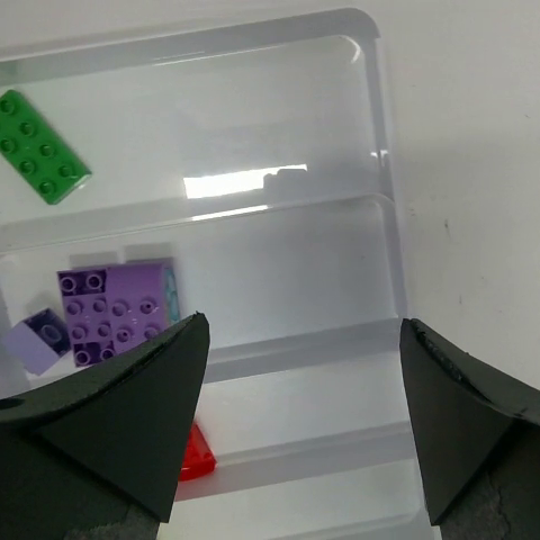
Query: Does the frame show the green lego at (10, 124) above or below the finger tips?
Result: Above.
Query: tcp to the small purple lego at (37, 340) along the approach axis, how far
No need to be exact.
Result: 53 mm.
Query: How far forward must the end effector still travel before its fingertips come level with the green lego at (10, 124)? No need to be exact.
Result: 152 mm.
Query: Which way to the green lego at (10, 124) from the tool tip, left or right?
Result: Left.
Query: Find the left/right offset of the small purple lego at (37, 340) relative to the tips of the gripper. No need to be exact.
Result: Left by 166 mm.
